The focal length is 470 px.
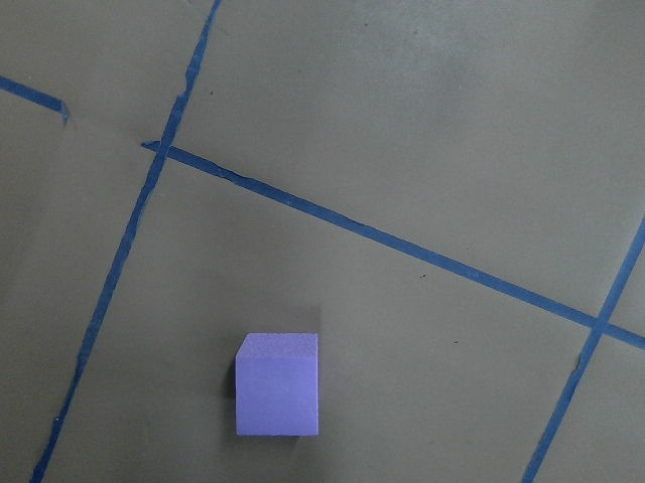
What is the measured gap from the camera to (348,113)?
383 millimetres

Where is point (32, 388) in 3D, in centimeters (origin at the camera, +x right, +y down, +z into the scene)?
(-25.1, 12.9, 40.0)

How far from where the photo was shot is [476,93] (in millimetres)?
382

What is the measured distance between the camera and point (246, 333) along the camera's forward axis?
1.306 ft

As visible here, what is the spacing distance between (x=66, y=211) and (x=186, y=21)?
186mm

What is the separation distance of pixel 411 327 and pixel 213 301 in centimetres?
17.1

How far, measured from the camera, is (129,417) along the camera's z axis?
1.320 feet

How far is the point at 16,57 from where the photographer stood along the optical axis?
0.378 m

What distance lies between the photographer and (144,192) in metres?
0.387

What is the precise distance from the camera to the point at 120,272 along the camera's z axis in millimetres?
393

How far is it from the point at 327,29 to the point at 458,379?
1.030 ft

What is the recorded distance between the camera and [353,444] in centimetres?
40.6

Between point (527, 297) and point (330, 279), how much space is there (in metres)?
0.169

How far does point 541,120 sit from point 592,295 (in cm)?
15.5

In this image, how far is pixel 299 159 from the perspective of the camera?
386 millimetres

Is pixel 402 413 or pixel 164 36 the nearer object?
pixel 164 36

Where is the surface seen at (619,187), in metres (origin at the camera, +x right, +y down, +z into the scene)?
(0.248, -0.044, 0.390)

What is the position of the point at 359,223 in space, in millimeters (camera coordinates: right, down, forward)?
(30, -14, 391)

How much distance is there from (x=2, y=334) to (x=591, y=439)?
20.40 inches
